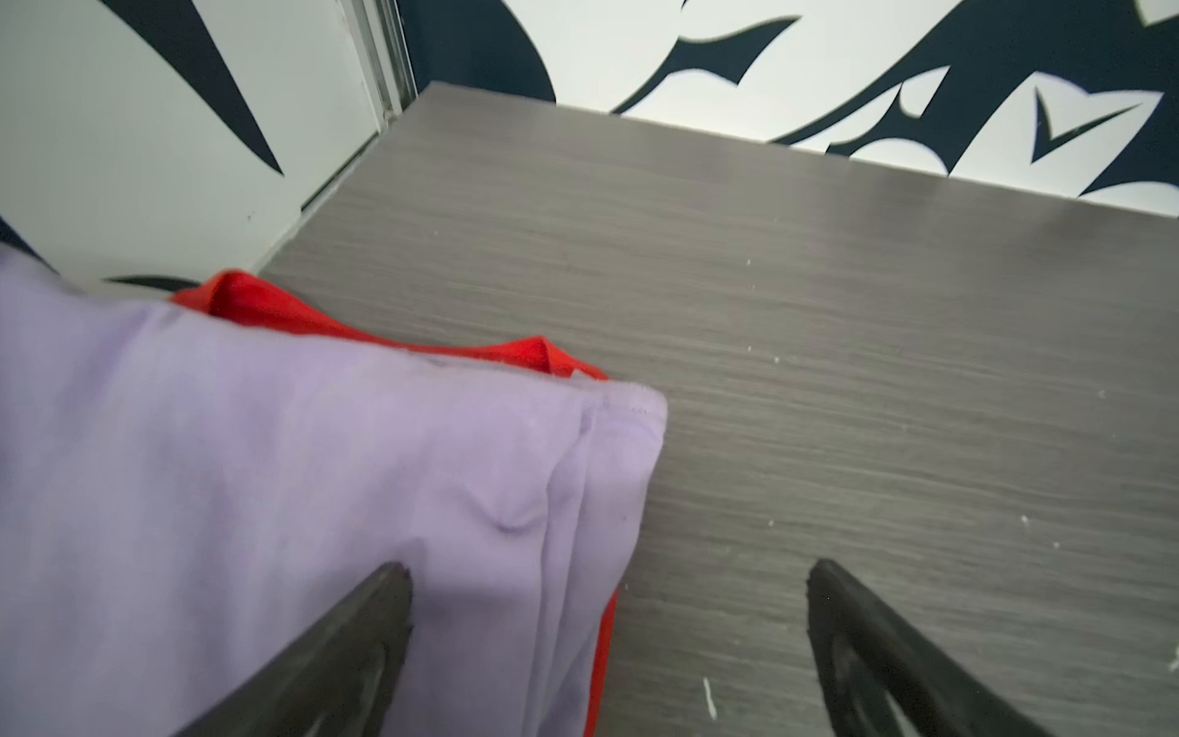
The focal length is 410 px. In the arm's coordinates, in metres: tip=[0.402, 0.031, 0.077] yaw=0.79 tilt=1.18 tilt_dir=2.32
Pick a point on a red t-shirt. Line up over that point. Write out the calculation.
Red t-shirt: pixel (255, 303)
Going straight down, the gripper lands at: (590, 617)
Gap right in the image ≈ -0.163 m
Gap up in the image ≈ 0.127 m
Image right, in the arm's axes = (cos(yaw), sin(yaw)) = (cos(0.79), sin(0.79)) = (0.704, 0.710)
Image up, in the arm's axes = (-sin(yaw), cos(yaw)) = (-0.710, 0.704)
Move = gap right × image right + gap up × image up = -0.163 × (0.704, 0.710) + 0.127 × (-0.710, 0.704) = (-0.205, -0.026) m
Goal = tip + move = (0.402, 0.031) + (-0.205, -0.026) = (0.197, 0.005) m
Length of the move = √((-0.205)² + (-0.026)²) = 0.207 m
Lined up before moving (within 0.02 m)? 0.207 ≥ 0.02, so no
